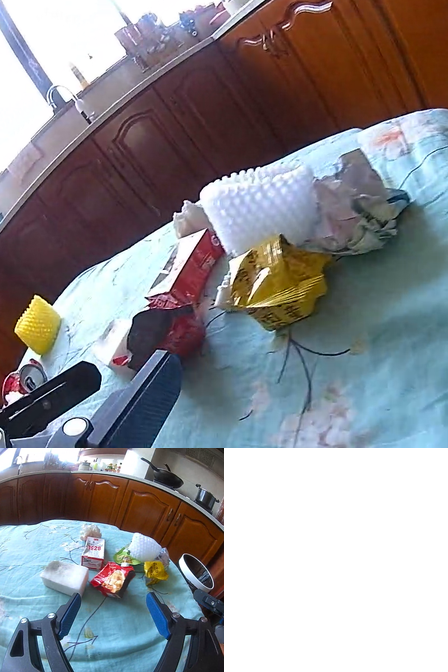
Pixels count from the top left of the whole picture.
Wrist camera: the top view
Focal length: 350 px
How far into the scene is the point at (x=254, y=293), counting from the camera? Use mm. about 208 mm
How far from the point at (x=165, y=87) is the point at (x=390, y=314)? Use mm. about 1454 mm
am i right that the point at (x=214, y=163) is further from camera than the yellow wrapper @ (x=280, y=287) yes
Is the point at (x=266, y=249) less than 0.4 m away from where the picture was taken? yes
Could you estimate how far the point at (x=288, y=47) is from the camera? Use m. about 1.04 m
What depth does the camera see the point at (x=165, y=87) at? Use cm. about 142 cm
